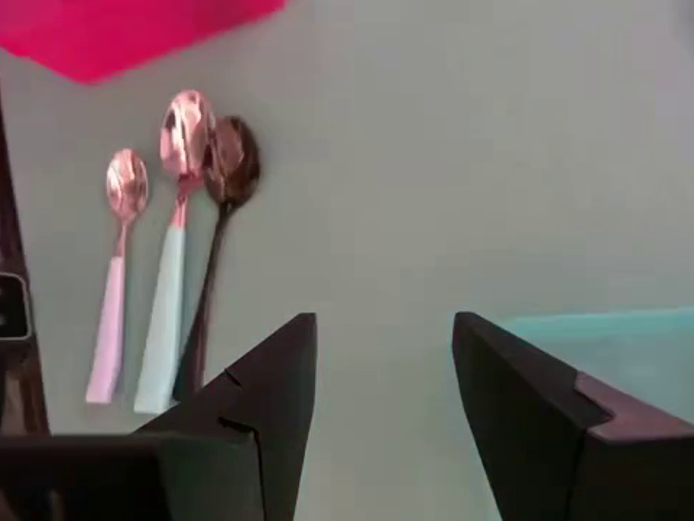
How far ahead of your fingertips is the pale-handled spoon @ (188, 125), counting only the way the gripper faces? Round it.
0.20 metres
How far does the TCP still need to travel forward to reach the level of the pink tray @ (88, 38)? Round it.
0.22 metres
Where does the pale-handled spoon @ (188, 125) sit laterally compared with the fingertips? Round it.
left: 0.11 metres
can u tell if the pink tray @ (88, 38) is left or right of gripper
left
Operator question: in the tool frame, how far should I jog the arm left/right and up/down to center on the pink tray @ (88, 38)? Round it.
left: 0.17 metres, then up: 0.08 metres
